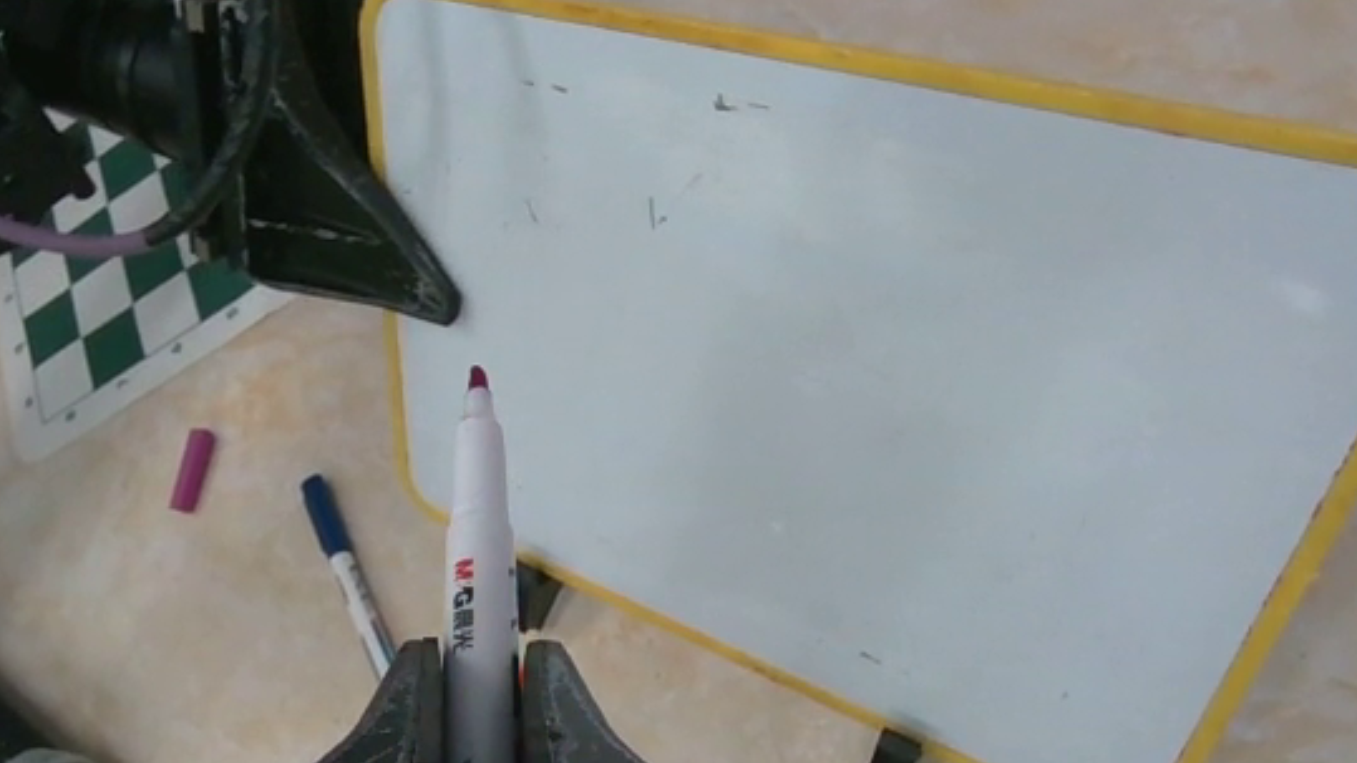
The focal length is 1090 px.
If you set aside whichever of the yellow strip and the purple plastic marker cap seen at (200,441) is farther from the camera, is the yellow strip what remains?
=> Yes.
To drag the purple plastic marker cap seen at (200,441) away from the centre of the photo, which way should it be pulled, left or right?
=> Left.
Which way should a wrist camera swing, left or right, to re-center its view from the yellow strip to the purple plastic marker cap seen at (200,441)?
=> Left.
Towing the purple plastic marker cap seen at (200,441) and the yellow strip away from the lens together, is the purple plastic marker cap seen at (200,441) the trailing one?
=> No.
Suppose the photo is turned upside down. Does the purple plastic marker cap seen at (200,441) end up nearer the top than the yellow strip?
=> Yes.
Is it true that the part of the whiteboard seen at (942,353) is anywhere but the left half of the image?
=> Yes.
